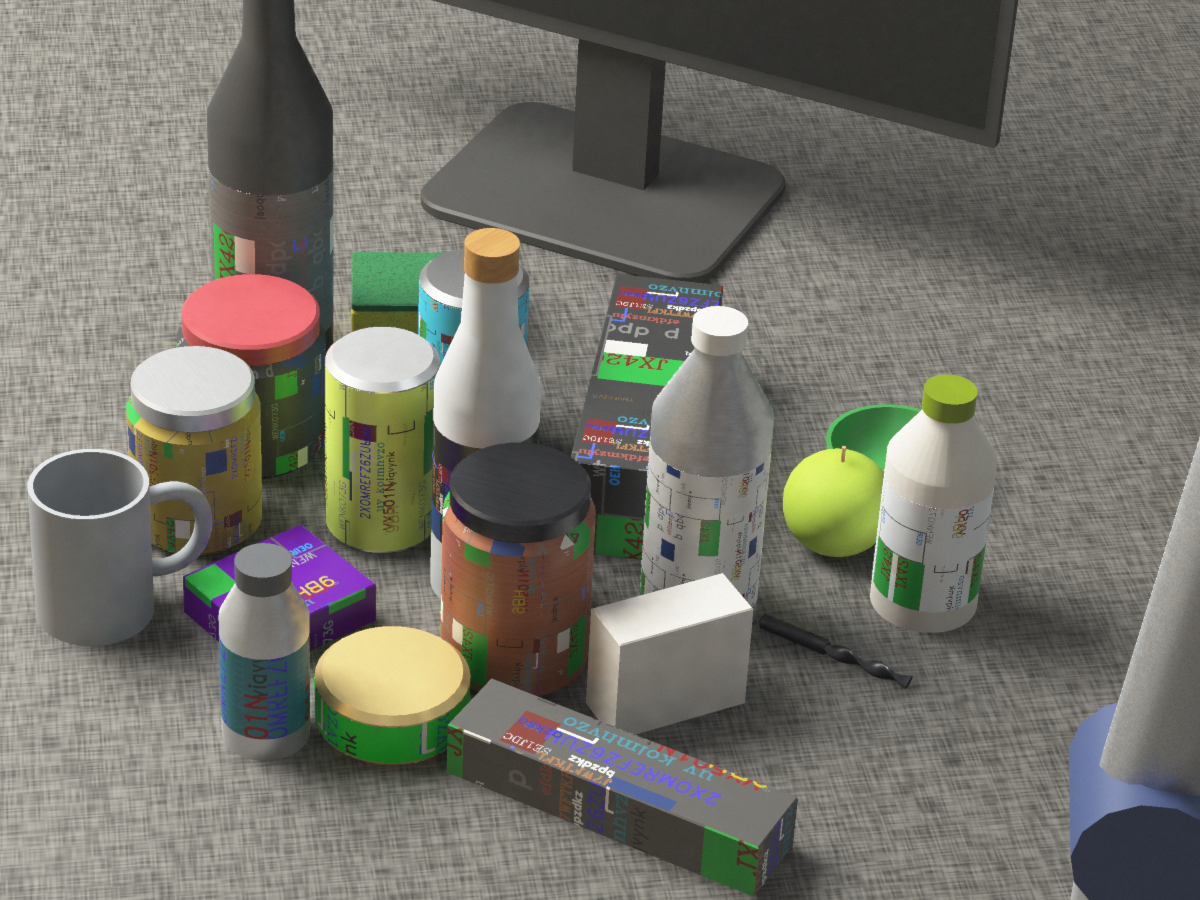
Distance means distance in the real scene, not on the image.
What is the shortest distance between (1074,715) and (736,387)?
26.9 cm

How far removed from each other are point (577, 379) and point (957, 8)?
1.105 ft

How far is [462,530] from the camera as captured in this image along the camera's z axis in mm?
1753

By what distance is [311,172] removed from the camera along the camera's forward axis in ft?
6.403

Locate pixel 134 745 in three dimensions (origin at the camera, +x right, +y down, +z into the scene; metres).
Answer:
(-0.253, 0.160, 1.760)

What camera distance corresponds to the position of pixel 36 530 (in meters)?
1.798

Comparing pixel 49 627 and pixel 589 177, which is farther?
pixel 589 177

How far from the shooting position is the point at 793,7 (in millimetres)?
2109

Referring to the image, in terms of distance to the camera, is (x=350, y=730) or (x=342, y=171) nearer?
(x=350, y=730)

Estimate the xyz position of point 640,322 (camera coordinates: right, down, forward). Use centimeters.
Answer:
(2.5, -7.9, 200.7)

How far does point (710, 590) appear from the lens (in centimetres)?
178.5

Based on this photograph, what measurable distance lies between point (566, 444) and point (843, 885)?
419mm

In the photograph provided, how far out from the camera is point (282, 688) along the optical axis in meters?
1.729

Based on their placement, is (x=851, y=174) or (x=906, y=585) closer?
(x=906, y=585)

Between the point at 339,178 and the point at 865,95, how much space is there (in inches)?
15.17

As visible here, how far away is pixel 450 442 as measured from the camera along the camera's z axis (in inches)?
71.25

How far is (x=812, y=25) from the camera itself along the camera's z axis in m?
2.109
